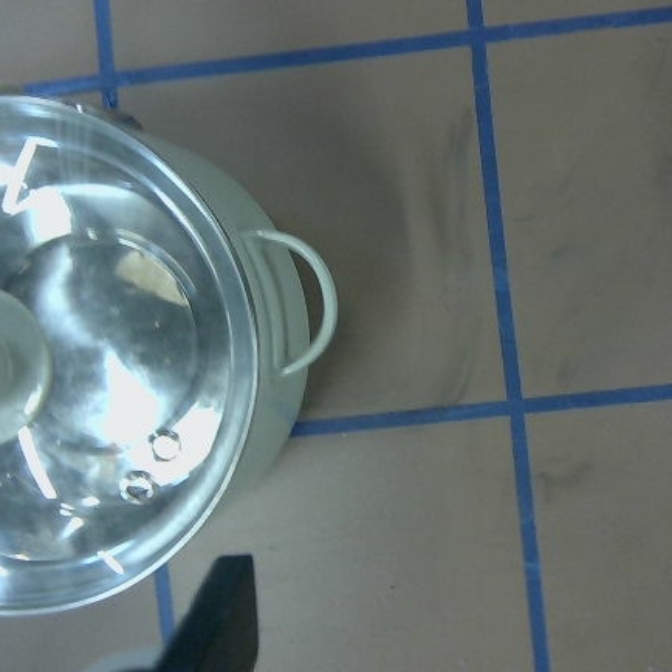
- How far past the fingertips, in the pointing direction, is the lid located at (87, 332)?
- Roughly 24.4 cm.
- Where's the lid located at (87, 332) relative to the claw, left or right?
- Left.
